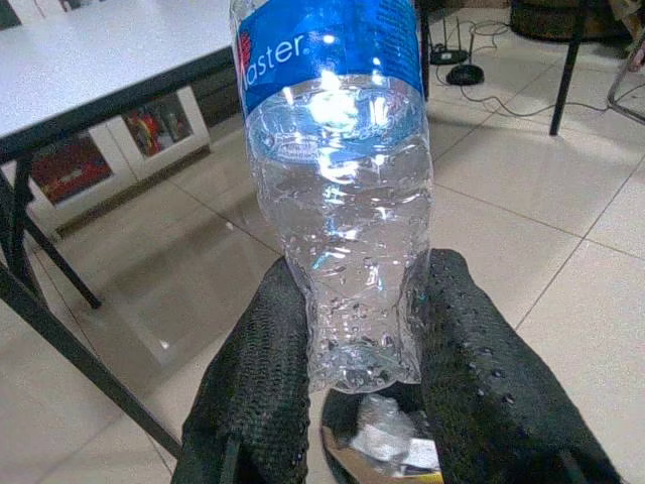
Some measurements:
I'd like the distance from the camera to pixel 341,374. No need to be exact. About 0.09m.
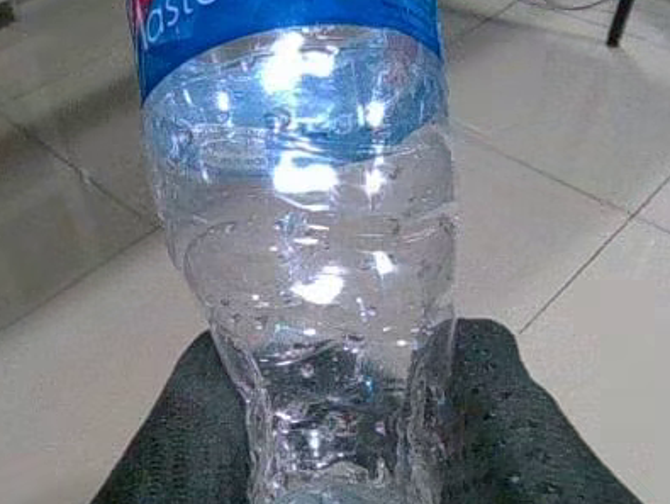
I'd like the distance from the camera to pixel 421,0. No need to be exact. About 0.09m.
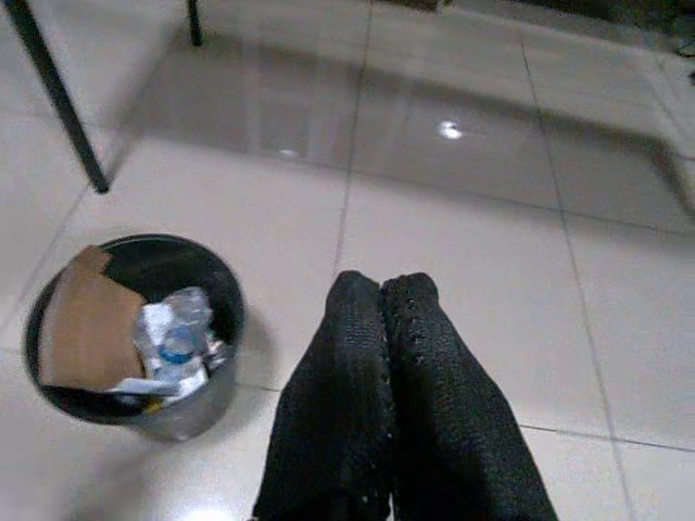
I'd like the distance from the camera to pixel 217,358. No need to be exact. About 0.68m.
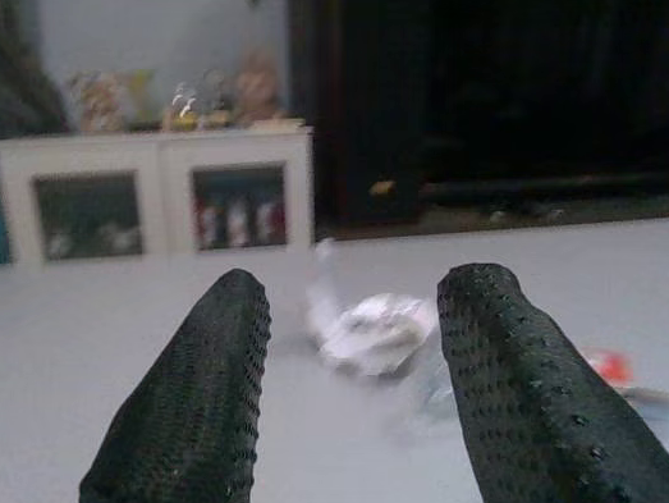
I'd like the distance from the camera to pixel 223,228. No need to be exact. About 1.31m.
